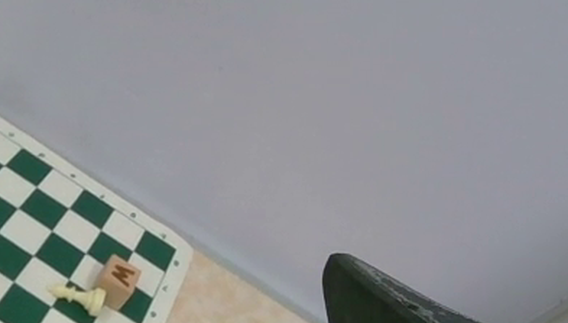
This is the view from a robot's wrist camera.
From the lens, the pale pawn @ (78,297) is about 49.8 cm away.
The distance between the lens and point (509,310) is 68.0 cm.
The wooden cube @ (120,275) has a depth from the camera of 52.1 cm.
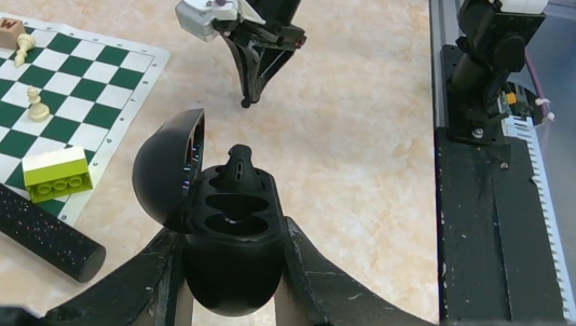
From the lens, the black microphone @ (3,212) is about 41.2 cm away.
The distance between the lens and the black charging case @ (234,282) is 10.2 cm.
The lime brick @ (56,172) has a depth from the camera of 45.5 cm.
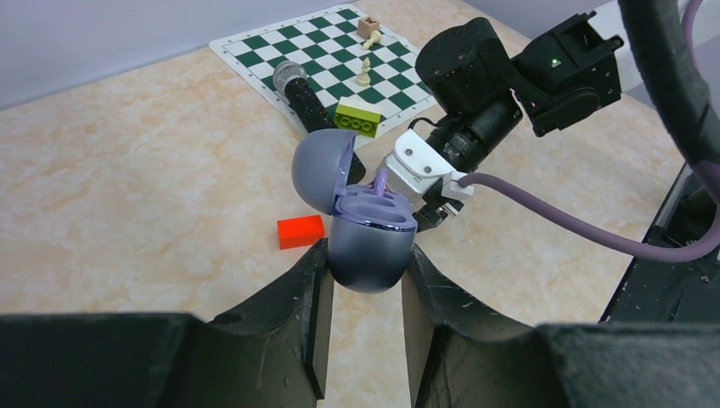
From the lens, the red block @ (301,232) is about 40.7 cm away.
The distance between the lens and point (655,275) is 47.9 cm.
Point (391,58) has a depth from the camera of 68.9 cm.
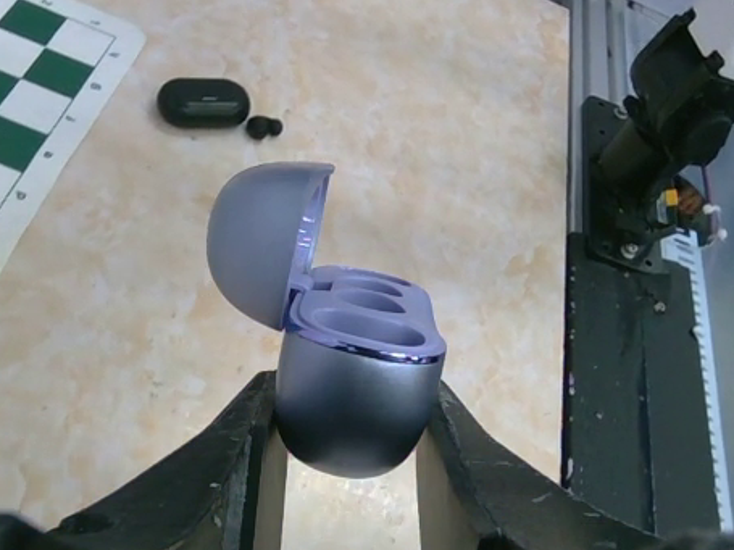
From the lens, point (617,23) is about 79.6 cm away.
The distance between the lens and point (662,368) is 53.2 cm.
Point (547,466) has a depth from the camera of 45.7 cm.
